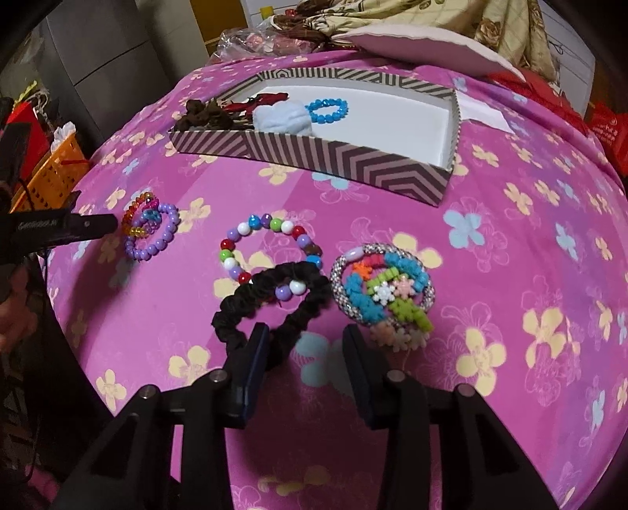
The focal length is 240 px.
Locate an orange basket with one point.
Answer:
[55, 173]

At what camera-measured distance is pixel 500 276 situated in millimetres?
126

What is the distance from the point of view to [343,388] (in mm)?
115

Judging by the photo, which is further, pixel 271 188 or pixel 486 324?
pixel 271 188

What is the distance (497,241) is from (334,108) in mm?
248

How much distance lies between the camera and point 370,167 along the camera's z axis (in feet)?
0.536

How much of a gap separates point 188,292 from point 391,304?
5.34 inches

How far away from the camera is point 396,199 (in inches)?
6.74

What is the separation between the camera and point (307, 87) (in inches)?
12.57

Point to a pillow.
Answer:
(432,43)

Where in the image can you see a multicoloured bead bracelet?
[271,243]

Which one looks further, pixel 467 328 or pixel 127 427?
pixel 467 328

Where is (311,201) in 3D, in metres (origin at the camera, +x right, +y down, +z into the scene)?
(0.007, -0.052, 0.182)

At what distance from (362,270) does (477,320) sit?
0.268 feet

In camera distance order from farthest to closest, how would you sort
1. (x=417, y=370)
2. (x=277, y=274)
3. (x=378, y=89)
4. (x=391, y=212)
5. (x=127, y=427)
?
(x=378, y=89), (x=391, y=212), (x=277, y=274), (x=417, y=370), (x=127, y=427)

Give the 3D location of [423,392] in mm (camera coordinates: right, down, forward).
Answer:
(40, 41, 65)

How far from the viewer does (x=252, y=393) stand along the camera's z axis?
0.248ft

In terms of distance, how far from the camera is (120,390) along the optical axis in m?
0.127

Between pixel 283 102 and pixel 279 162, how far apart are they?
7.1 centimetres

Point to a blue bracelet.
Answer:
(328,110)

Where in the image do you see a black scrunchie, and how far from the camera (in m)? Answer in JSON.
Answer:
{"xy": [275, 302], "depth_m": 0.145}

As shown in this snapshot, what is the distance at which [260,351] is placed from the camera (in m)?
0.093

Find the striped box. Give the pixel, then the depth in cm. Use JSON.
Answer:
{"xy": [334, 157], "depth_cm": 17.3}
